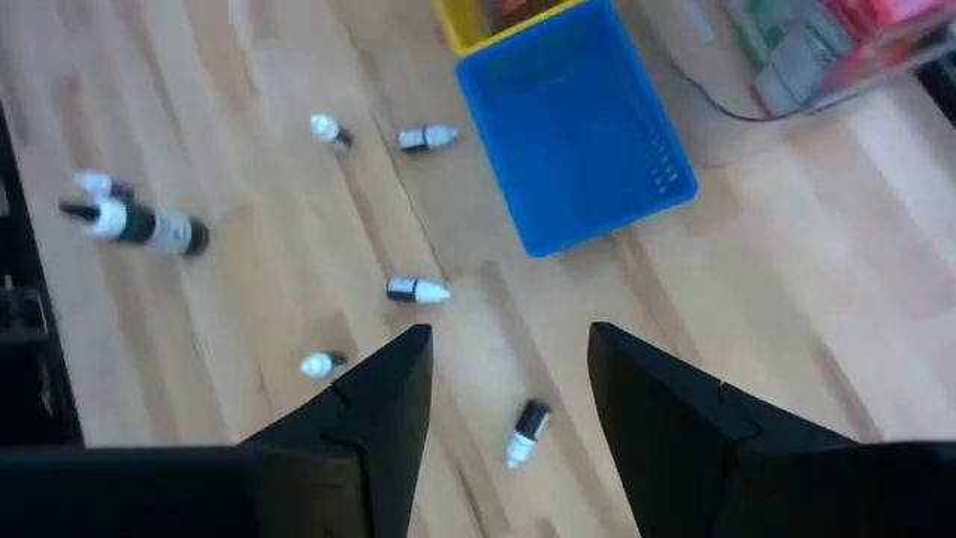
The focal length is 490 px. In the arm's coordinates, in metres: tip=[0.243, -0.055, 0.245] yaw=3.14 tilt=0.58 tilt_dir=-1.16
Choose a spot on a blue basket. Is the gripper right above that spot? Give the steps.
Blue basket: pixel (583, 144)
Going straight down, the gripper lands at: (581, 350)
Gap right in the image ~ 0.008 m
Gap up in the image ~ 0.155 m
Image right, in the arm's axes = (cos(yaw), sin(yaw)) = (cos(3.14), sin(3.14)) = (-1.000, 0.002)
Image up, in the arm's axes = (-sin(yaw), cos(yaw)) = (-0.002, -1.000)
Move = gap right * image right + gap up * image up = 0.008 * (-1.000, 0.002) + 0.155 * (-0.002, -1.000) = (-0.008, -0.155) m
Goal = tip + move = (0.243, -0.055) + (-0.008, -0.155) = (0.235, -0.210) m
Distance to move = sqrt((-0.008)**2 + (-0.155)**2) = 0.155 m
Lined up (within 0.02 m)? 0.155 >= 0.02, so no
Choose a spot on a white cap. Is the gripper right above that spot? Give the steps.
White cap: pixel (326, 129)
Going straight down, the gripper lands at: (581, 350)
Gap right in the image ~ -0.187 m
Gap up in the image ~ 0.172 m
Image right, in the arm's axes = (cos(yaw), sin(yaw)) = (cos(3.14), sin(3.14)) = (-1.000, 0.002)
Image up, in the arm's axes = (-sin(yaw), cos(yaw)) = (-0.002, -1.000)
Move = gap right * image right + gap up * image up = -0.187 * (-1.000, 0.002) + 0.172 * (-0.002, -1.000) = (0.187, -0.172) m
Goal = tip + move = (0.243, -0.055) + (0.187, -0.172) = (0.430, -0.227) m
Distance to move = sqrt(0.187**2 + (-0.172)**2) = 0.254 m
Lined up (within 0.02 m)? 0.254 >= 0.02, so no
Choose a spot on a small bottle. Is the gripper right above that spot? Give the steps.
Small bottle: pixel (121, 221)
Going straight down, the gripper lands at: (581, 350)
Gap right in the image ~ -0.319 m
Gap up in the image ~ 0.092 m
Image right, in the arm's axes = (cos(yaw), sin(yaw)) = (cos(3.14), sin(3.14)) = (-1.000, 0.002)
Image up, in the arm's axes = (-sin(yaw), cos(yaw)) = (-0.002, -1.000)
Move = gap right * image right + gap up * image up = -0.319 * (-1.000, 0.002) + 0.092 * (-0.002, -1.000) = (0.319, -0.093) m
Goal = tip + move = (0.243, -0.055) + (0.319, -0.093) = (0.562, -0.148) m
Distance to move = sqrt(0.319**2 + (-0.093)**2) = 0.332 m
Lined up (within 0.02 m)? 0.332 >= 0.02, so no
